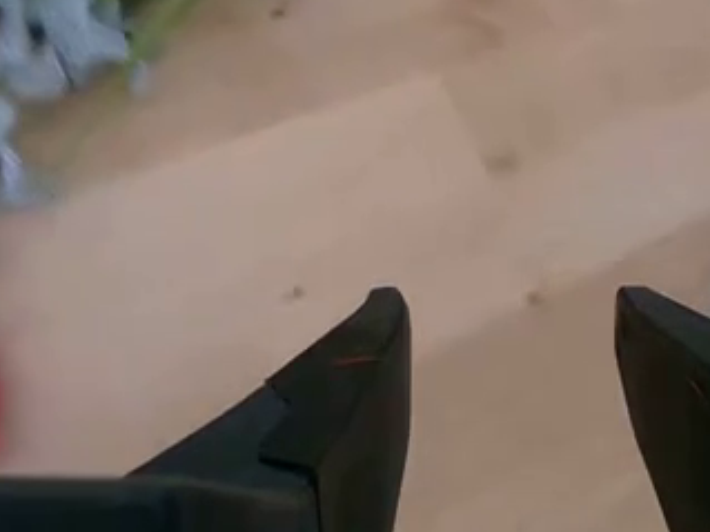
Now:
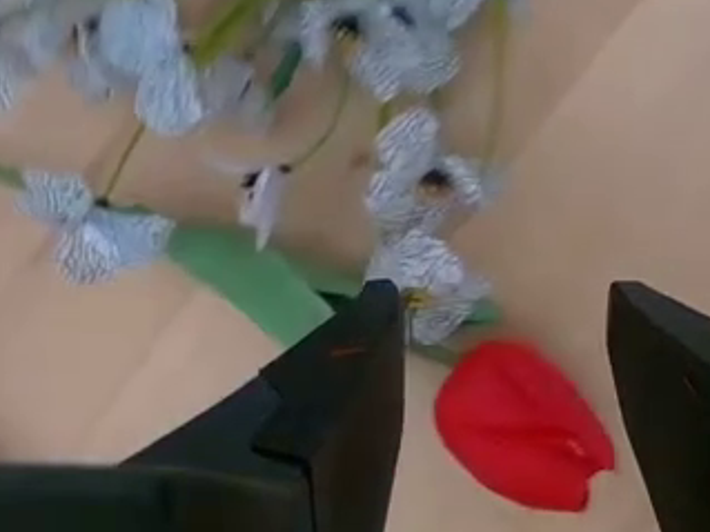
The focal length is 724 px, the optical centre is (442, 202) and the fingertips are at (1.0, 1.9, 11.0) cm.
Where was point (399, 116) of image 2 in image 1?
out of view
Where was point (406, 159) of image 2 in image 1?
out of view
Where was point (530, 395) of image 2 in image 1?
out of view
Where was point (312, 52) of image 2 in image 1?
out of view
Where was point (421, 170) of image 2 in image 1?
out of view
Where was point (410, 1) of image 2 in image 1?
[48, 20]
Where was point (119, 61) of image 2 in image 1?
out of view
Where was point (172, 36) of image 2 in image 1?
out of view
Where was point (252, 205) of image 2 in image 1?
out of view
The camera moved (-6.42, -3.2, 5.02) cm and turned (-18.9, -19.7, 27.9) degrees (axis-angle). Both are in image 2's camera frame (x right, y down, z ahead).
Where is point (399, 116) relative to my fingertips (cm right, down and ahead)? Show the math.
In image 1: out of view, so can't triangulate
Depth ≈ 18.0 cm
Right of the camera = (x - centre x) · depth / focal length = (399 - 442) · 18.0 / 724 = -1.1 cm
Down from the camera = (y - centre y) · depth / focal length = (116 - 202) · 18.0 / 724 = -2.1 cm
Offset = (right, down, depth) - fingertips = (-1.1, -2.1, 18.0) - (1.0, 1.9, 11.0) = (-2.1, -4.0, 7.0) cm
Between the fingers? no
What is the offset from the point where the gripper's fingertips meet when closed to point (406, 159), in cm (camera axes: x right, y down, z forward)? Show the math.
In image 1: out of view, so can't triangulate
Depth ≈ 17.9 cm
Right of the camera = (x - centre x) · depth / focal length = (406 - 442) · 17.9 / 724 = -0.9 cm
Down from the camera = (y - centre y) · depth / focal length = (159 - 202) · 17.9 / 724 = -1.1 cm
Offset = (right, down, depth) - fingertips = (-0.9, -1.1, 17.9) - (1.0, 1.9, 11.0) = (-1.9, -3.0, 6.9) cm
Between the fingers? no
